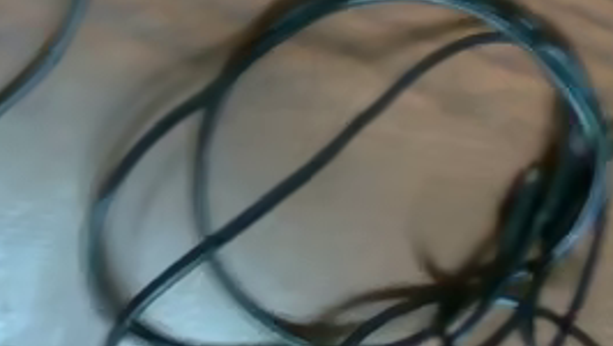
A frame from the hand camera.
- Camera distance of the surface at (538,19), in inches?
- The camera is 11.0 in from the surface at (538,19).
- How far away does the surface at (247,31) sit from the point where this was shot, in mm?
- Estimated at 255 mm.
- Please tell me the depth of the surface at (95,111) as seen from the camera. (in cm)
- The surface at (95,111) sits about 24.9 cm away.
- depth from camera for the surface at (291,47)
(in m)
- The surface at (291,47) sits about 0.260 m away.
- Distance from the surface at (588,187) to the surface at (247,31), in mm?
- 144 mm
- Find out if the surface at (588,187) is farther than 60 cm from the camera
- no
